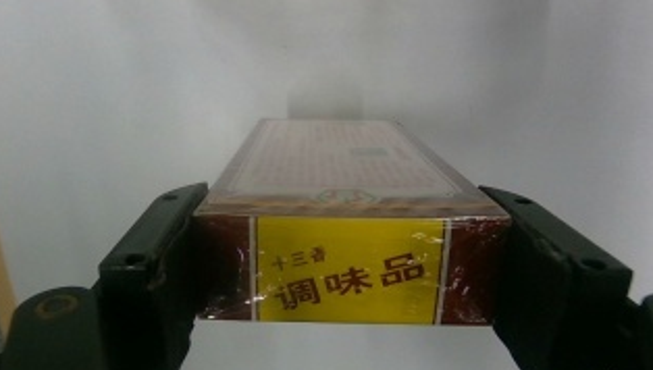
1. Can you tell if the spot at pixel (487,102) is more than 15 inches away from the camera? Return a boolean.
False
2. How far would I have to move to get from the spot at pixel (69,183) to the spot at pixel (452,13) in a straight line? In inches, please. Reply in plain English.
As the crow flies, the spot at pixel (69,183) to the spot at pixel (452,13) is 8.4 inches.
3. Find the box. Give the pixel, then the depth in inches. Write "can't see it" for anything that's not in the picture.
(344,265), 3.2 inches
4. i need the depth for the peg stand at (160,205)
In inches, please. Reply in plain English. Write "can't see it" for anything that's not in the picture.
can't see it
